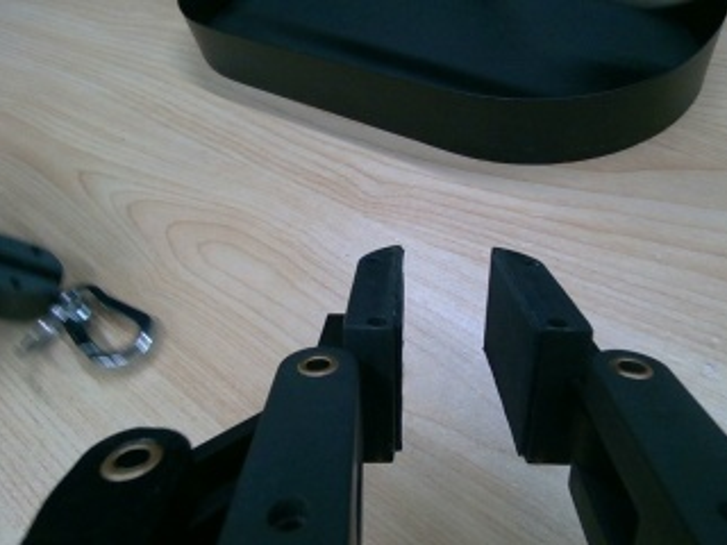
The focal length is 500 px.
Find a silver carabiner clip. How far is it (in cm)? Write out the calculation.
Pixel: (71, 312)
Edges: (48, 315), (153, 339)
Size in the image = √((153 - 48)² + (339 - 315)²) = 108 px
Real size ≈ 3.7 cm
Depth = focal length × real size / size in the image = 500 × 3.7 / 108 = 17.1 cm
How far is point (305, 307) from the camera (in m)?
0.17
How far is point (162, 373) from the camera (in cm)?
16.3
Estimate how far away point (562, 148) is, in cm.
19.2
